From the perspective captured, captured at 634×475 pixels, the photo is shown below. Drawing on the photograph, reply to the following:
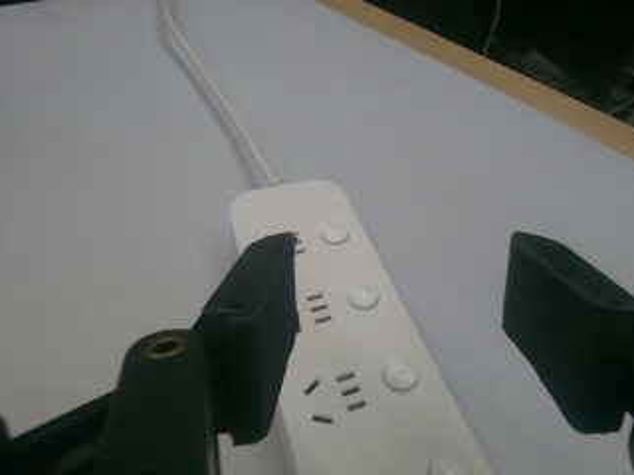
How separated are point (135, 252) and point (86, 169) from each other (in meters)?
0.089

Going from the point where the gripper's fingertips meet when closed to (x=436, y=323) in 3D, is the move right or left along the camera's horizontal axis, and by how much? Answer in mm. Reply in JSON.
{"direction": "right", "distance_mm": 47}

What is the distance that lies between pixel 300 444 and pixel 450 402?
0.061m

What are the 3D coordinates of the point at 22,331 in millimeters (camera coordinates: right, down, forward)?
(-142, 46, 221)

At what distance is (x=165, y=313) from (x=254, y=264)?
16.0 cm

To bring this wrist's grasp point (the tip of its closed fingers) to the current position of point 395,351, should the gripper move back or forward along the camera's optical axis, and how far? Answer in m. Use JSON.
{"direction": "forward", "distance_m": 0.073}

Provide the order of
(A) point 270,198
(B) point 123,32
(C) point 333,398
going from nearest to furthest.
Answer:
(C) point 333,398
(A) point 270,198
(B) point 123,32

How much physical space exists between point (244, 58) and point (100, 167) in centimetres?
19.2

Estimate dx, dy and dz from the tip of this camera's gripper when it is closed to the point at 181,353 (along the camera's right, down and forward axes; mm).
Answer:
(-39, 11, -45)

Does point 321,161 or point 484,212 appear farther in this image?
point 321,161

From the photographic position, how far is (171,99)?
36.9cm

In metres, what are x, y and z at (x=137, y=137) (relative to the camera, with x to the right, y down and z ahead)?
(-0.132, -0.074, 0.331)

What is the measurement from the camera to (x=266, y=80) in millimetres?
400

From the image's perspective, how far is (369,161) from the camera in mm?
325

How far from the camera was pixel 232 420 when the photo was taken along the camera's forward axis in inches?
2.91

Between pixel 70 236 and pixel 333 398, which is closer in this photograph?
pixel 333 398

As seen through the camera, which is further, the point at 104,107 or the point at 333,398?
the point at 104,107

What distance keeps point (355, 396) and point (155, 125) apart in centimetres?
26.7

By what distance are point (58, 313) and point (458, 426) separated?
0.199 m

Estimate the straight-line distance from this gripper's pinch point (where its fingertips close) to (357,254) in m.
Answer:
0.110

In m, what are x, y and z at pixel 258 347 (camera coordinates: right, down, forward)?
(-0.009, 0.018, 0.071)

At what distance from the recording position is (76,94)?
36.7cm

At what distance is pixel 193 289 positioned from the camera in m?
0.241

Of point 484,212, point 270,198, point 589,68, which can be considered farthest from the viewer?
point 589,68

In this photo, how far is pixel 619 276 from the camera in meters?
0.255

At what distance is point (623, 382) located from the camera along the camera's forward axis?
6.8 cm

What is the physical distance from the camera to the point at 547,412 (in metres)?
0.198
